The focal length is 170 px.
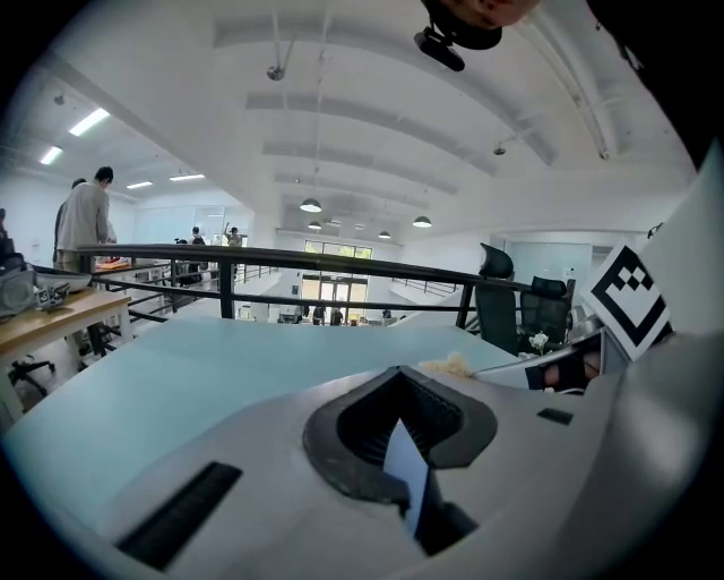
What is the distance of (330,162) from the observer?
12.777 ft

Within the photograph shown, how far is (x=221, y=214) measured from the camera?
4027 millimetres

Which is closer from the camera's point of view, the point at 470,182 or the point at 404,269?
the point at 404,269

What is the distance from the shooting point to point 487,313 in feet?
2.240

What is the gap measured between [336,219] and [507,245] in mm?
5872

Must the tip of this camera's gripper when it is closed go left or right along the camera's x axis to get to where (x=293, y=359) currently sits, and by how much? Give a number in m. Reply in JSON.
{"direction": "left", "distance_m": 0.169}

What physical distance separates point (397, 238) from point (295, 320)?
5.458 metres

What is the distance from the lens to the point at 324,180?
15.950ft

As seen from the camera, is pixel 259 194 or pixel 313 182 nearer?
pixel 259 194

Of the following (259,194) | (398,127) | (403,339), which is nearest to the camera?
(403,339)

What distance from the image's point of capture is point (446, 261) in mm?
4971

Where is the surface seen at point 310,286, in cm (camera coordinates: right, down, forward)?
(-205.1, 13.2, 717.1)

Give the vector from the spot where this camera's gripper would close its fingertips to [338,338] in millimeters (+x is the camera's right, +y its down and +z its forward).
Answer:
(-73, 133, 446)

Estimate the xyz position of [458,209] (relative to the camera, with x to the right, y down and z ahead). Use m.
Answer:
(3.076, -2.262, 4.510)

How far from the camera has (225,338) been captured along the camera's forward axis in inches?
16.33

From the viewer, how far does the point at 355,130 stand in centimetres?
286.9

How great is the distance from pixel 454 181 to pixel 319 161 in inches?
147.98

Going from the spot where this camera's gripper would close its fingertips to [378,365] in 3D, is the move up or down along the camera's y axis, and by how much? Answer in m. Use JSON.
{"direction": "down", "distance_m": 0.162}

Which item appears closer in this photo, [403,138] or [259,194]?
[403,138]

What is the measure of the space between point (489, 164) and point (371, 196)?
350.0 cm

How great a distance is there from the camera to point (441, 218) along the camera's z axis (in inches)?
204.45

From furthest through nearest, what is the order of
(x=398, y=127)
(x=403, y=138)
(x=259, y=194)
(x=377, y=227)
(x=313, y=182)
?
(x=377, y=227) → (x=313, y=182) → (x=259, y=194) → (x=403, y=138) → (x=398, y=127)

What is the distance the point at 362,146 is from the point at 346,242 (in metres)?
3.740

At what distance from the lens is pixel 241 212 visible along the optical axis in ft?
14.061

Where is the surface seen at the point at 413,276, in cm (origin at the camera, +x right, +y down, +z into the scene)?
(31.1, -3.4, 92.6)

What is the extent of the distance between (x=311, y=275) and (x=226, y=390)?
7248 mm

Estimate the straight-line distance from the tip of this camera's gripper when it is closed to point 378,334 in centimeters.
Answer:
53.7
